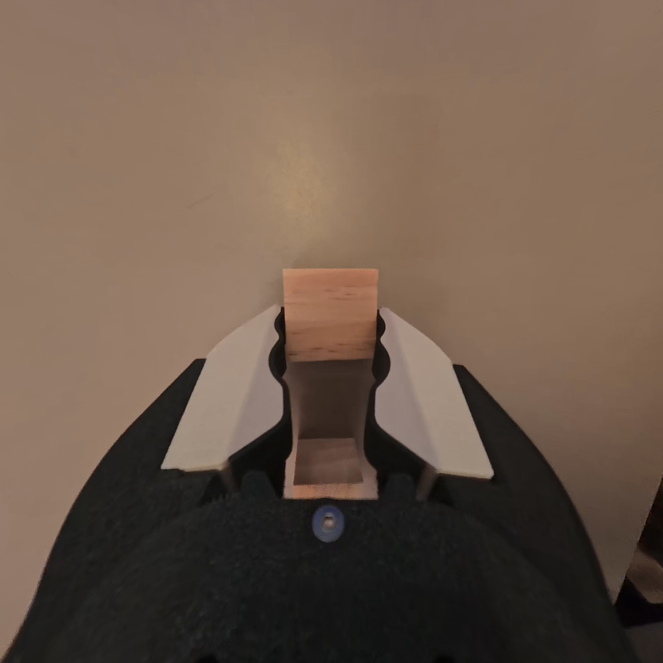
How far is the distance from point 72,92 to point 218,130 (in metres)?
0.066

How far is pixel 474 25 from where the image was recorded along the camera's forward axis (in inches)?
5.09

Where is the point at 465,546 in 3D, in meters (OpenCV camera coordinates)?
(0.023, 0.036, 0.047)

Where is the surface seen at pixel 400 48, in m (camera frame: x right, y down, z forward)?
(0.032, -0.132, 0.130)

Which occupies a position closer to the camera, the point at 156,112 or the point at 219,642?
the point at 219,642

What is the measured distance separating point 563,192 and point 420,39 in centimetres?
10.6

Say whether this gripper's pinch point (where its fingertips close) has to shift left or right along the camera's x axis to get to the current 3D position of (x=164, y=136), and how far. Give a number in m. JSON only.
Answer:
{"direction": "left", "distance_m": 0.080}

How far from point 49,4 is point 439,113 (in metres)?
0.178

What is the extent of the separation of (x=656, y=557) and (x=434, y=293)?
0.462 meters

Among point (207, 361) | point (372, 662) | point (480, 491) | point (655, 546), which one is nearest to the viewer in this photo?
point (372, 662)

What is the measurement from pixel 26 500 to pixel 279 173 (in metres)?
0.266

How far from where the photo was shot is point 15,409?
16.8cm

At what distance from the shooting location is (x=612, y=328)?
0.175 metres

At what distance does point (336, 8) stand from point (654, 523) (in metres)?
0.544

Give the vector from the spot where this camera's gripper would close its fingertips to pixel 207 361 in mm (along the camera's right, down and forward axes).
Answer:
(-40, 19, -52)

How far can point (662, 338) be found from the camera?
0.178 meters

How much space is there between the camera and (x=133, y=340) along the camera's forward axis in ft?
0.529

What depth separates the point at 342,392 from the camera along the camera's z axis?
0.583ft

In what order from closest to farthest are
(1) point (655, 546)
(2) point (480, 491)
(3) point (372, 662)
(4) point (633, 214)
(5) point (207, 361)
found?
(3) point (372, 662) < (2) point (480, 491) < (5) point (207, 361) < (4) point (633, 214) < (1) point (655, 546)

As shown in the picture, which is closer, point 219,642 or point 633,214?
point 219,642

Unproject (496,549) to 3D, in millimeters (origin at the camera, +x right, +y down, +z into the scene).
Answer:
(27, 36, 46)

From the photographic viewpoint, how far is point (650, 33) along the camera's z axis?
0.133 meters

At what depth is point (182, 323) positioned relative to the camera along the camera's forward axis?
0.526 ft

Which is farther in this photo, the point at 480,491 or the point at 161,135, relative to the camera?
the point at 161,135

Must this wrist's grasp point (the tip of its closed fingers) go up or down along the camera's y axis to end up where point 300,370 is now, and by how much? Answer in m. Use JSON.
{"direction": "down", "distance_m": 0.034}

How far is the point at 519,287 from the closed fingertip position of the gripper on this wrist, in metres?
0.115

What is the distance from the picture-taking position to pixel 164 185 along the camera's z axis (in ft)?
0.462
